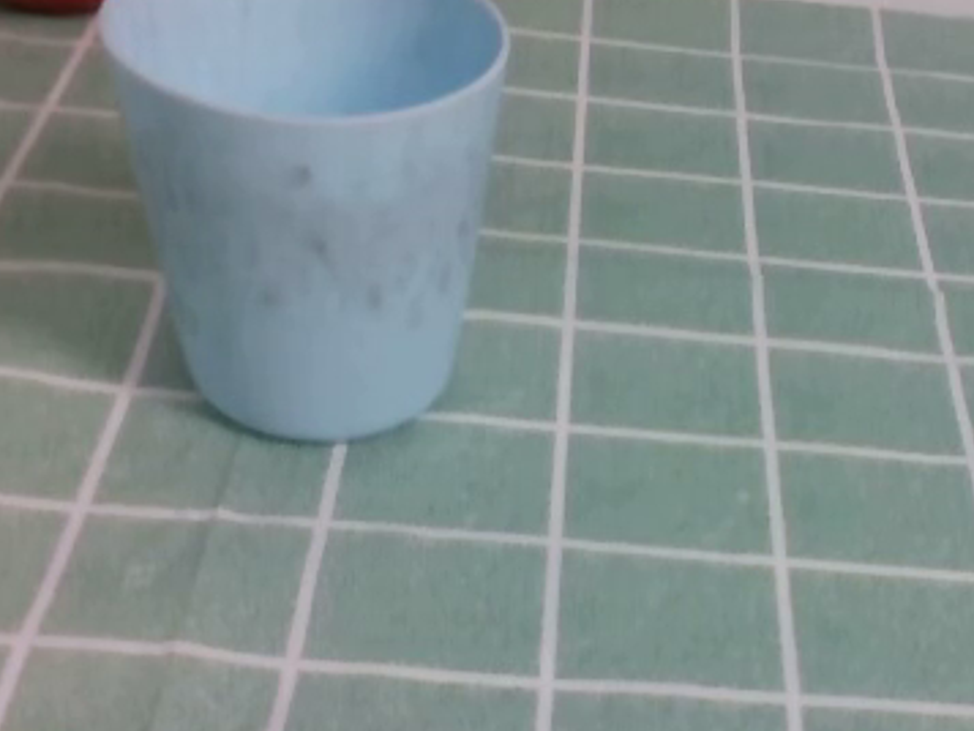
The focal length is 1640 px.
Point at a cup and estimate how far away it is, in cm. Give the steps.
Pixel: (306, 178)
Opposite edges: (131, 162), (481, 217)
Apparent span = sqrt((481 - 131)**2 + (217 - 162)**2) = 354 px
Physical span ~ 7.1 cm
Depth = focal length * physical span / apparent span = 1640 * 7.1 / 354 = 32.9 cm
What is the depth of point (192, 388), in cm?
38.3
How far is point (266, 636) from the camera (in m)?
0.327
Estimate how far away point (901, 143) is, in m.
0.527
